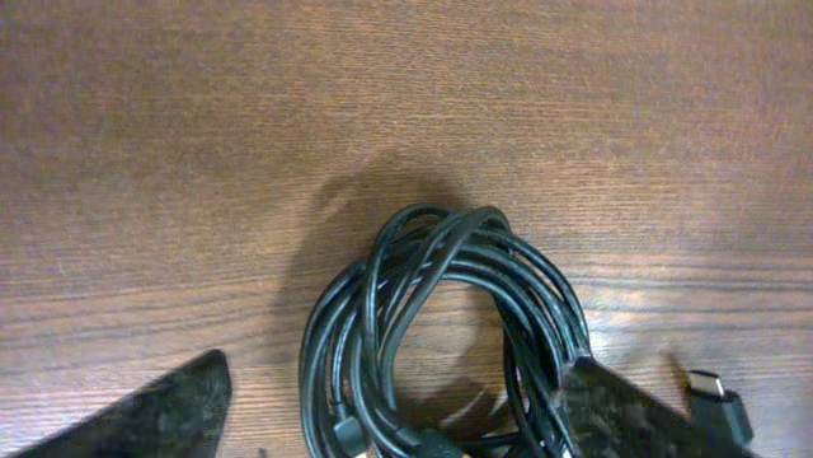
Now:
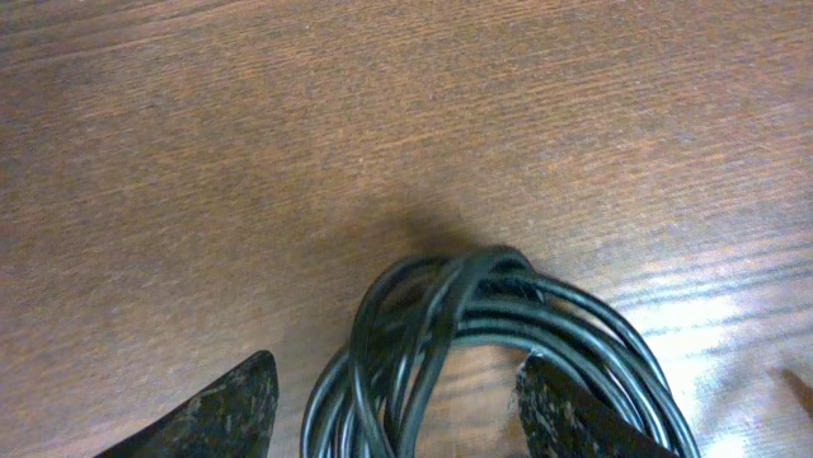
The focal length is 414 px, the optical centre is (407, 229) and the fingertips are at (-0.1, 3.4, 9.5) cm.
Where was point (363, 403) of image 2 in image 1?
[369, 302]
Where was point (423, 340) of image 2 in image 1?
[422, 266]
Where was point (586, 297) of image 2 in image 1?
[545, 262]
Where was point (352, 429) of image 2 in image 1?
[351, 325]
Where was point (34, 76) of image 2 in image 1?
out of view
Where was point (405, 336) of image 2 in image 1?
[409, 261]
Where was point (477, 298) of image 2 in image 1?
[468, 243]
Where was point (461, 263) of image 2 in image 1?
[462, 216]
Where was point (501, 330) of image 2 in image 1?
[480, 272]
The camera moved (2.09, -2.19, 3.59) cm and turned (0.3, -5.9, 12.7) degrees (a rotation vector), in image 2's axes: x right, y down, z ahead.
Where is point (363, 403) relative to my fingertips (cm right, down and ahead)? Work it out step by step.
Match in image 1: (369, 302)
Lens distortion: small
With the camera's turn undone = (369, 302) rotated by (-0.3, 5.9, -12.7) degrees = (429, 306)
Parallax in y = 306 - 403 = -97 px
Pixels from centre = 306 - 229 = 77 px
Depth = (focal length × move down - pixels from centre × move ahead) / parallax = (414 × (-2.19) - 77 × 3.59) / (-97) = (-906.66 - 276.43) / (-97) = -1183.09 / (-97) = 12.2 cm
Right of the camera = (x - centre x) × depth / focal length = (363 - 407) × 12.2 / 414 = -1.3 cm
Down from the camera = (y - centre y) × depth / focal length = (403 - 229) × 12.2 / 414 = 5.1 cm
From the fingertips = (right, down, depth) - fingertips = (-1.3, 5.1, 12.2) - (-0.1, 3.4, 9.5) = (-1.2, 1.7, 2.7) cm
Between the fingers? no
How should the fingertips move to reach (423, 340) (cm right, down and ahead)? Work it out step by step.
Match in image 1: (422, 266)
Lens distortion: small
With the camera's turn undone = (422, 266) rotated by (-0.3, 5.9, -12.7) degrees = (473, 260)
Parallax in y = 260 - 340 = -80 px
Pixels from centre = 260 - 229 = 31 px
Depth = (focal length × move down - pixels from centre × move ahead) / parallax = (414 × (-2.19) - 31 × 3.59) / (-80) = (-906.66 - 111.29) / (-80) = -1017.95 / (-80) = 12.7 cm
Right of the camera = (x - centre x) × depth / focal length = (423 - 407) × 12.7 / 414 = 0.5 cm
Down from the camera = (y - centre y) × depth / focal length = (340 - 229) × 12.7 / 414 = 3.4 cm
From the fingertips = (right, down, depth) - fingertips = (0.5, 3.4, 12.7) - (-0.1, 3.4, 9.5) = (0.6, 0.0, 3.2) cm
Between the fingers? no
